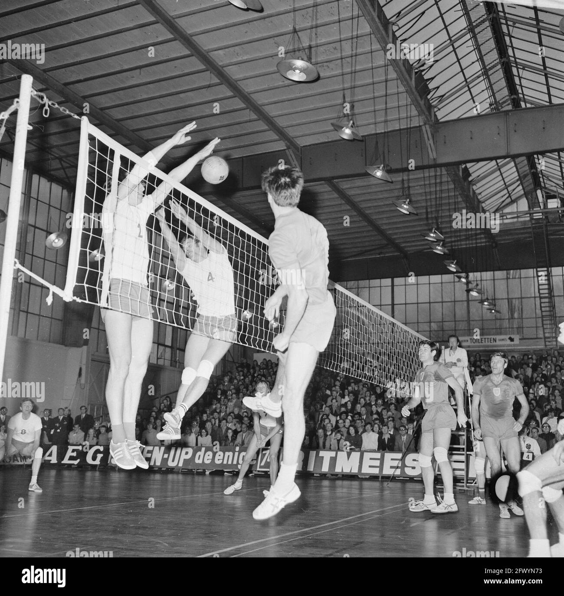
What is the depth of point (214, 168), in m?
6.59
